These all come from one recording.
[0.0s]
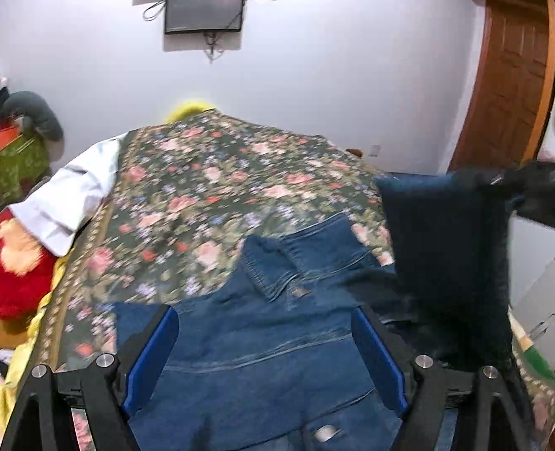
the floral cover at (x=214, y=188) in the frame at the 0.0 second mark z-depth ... 22.8 inches
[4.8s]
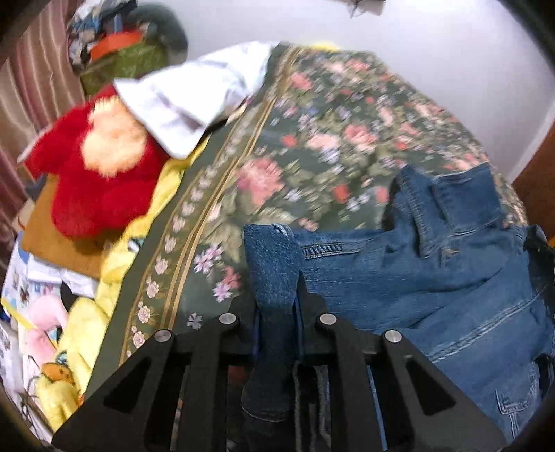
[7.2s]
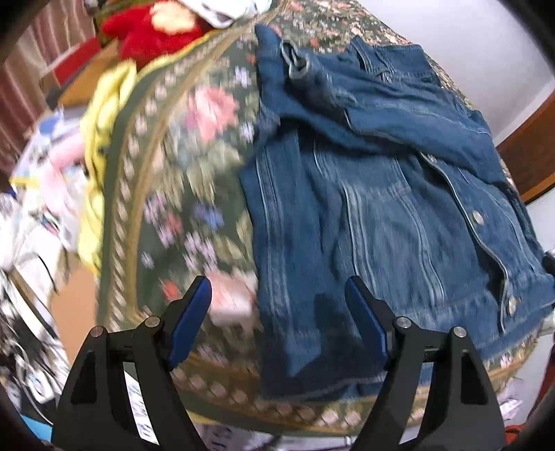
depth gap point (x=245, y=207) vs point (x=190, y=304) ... 3.5 inches
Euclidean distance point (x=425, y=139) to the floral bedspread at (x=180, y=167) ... 11.6 inches
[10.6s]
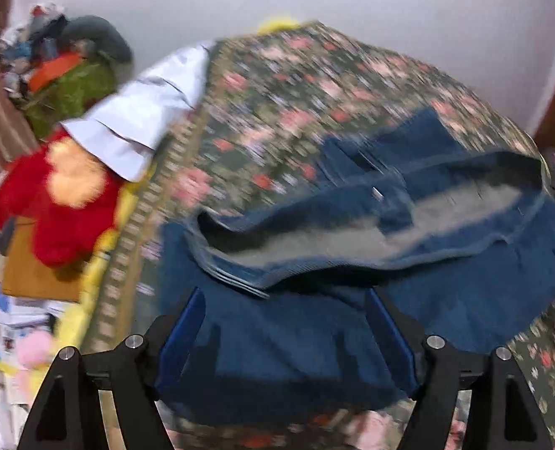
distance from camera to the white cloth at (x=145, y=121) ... 15.4 inches
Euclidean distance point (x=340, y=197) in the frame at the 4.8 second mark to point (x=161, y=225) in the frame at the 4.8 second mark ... 7.0 inches
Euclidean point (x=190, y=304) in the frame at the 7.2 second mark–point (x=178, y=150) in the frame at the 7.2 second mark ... 4.8 inches
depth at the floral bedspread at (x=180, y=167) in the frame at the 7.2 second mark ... 5.9 inches
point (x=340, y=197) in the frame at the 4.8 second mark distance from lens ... 8.6 inches
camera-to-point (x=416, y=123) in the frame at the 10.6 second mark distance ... 10.3 inches
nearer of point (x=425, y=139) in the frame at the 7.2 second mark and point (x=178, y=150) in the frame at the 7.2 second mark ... Point (x=178, y=150) in the frame at the 7.2 second mark
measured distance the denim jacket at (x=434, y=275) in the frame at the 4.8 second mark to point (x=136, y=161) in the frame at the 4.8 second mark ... 14.6 inches
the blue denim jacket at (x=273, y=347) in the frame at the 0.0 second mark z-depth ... 11.3 inches
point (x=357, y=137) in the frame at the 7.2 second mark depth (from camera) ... 8.1 inches
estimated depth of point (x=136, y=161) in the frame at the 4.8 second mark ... 8.9 inches
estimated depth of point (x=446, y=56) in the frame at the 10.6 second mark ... 41.4 inches
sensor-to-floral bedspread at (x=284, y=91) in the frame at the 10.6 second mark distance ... 16.9 inches
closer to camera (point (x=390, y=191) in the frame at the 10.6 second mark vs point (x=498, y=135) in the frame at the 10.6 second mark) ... Point (x=390, y=191) in the frame at the 10.6 second mark
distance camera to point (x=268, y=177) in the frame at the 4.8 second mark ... 8.2 inches
